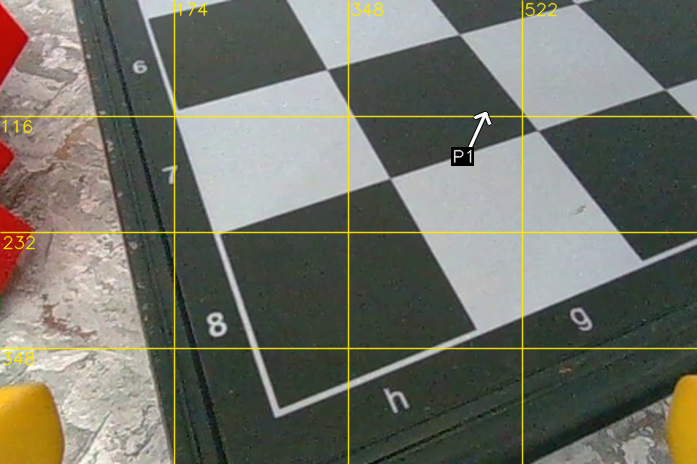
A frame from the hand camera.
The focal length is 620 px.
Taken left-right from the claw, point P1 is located 0.031 metres to the right.
